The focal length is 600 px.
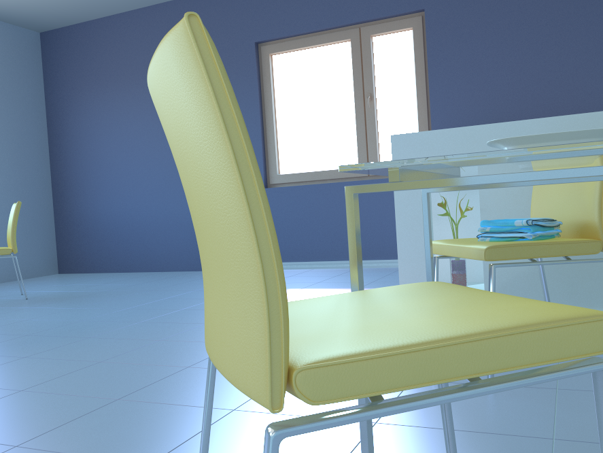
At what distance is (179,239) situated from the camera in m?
5.64

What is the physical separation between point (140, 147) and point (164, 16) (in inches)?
48.7

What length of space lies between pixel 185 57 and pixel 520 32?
4.32m

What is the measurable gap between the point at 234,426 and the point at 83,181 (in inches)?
202

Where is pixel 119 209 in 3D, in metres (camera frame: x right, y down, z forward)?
(-1.78, -0.16, 5.91)

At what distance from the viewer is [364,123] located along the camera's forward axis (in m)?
4.90

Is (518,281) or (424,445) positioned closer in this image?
(424,445)

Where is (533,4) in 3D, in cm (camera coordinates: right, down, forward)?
(165, -158, 430)

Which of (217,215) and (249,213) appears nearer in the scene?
(249,213)

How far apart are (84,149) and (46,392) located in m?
4.59

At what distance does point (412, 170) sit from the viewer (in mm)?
1162

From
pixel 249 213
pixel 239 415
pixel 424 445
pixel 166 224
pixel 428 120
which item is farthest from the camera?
pixel 166 224

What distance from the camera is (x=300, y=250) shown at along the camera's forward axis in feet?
16.9

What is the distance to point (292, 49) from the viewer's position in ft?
16.8

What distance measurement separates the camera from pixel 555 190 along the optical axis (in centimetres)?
199

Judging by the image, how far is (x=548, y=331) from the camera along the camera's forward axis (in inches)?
25.2

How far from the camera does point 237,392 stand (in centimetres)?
174

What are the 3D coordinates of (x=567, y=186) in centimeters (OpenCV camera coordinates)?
(85, -13, 193)

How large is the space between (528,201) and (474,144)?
305mm

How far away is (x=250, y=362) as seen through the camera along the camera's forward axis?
1.93 ft

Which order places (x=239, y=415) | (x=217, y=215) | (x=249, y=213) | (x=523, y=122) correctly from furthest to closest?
(x=523, y=122) > (x=239, y=415) > (x=217, y=215) > (x=249, y=213)

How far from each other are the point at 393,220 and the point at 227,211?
4282mm
